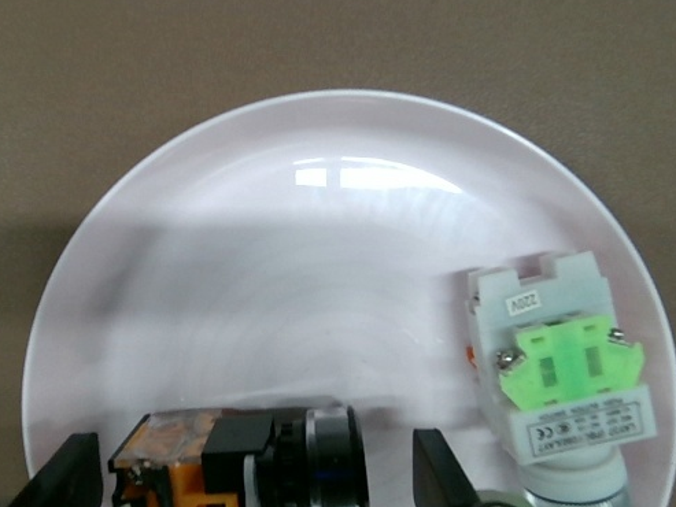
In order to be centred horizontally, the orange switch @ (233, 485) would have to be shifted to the right.
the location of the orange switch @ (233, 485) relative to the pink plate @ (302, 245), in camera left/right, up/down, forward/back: 2 cm left, 6 cm down and 3 cm back
